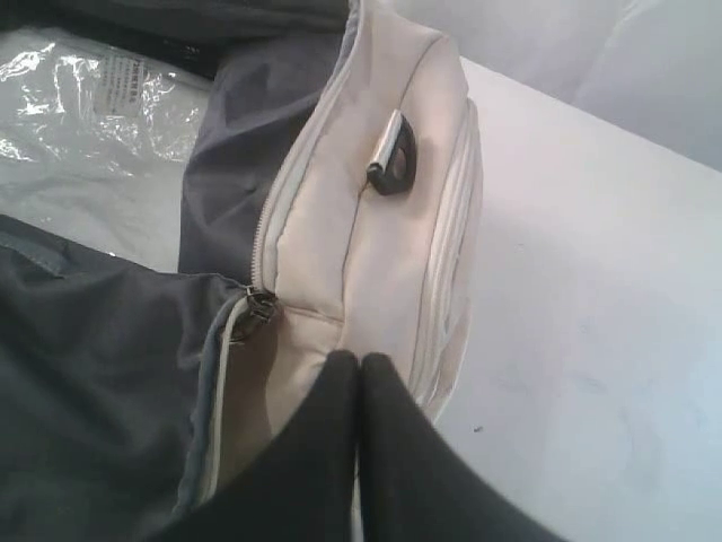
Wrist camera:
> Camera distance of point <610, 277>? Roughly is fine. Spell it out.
fifty-one centimetres
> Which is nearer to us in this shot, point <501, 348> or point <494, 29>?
point <501, 348>
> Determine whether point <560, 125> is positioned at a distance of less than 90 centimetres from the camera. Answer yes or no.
yes
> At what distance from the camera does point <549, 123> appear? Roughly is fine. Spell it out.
sixty-four centimetres
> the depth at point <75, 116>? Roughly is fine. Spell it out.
forty-two centimetres
